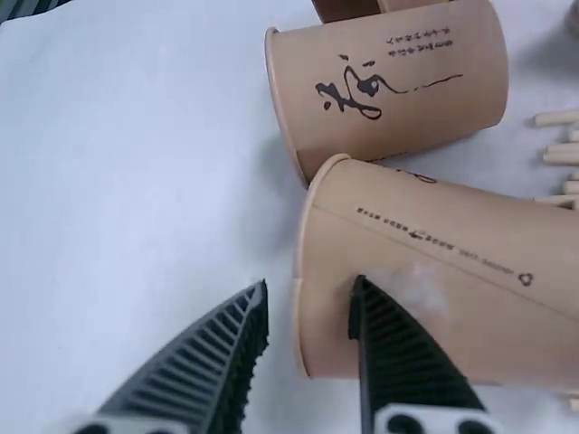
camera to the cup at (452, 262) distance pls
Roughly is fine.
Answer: Roughly 11 centimetres
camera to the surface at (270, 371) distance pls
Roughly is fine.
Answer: Roughly 18 centimetres
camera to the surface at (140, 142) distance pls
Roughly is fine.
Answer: Roughly 28 centimetres
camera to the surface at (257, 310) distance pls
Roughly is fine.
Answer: Roughly 12 centimetres
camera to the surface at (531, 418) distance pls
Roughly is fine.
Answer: Roughly 13 centimetres
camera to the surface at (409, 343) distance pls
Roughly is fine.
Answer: Roughly 9 centimetres
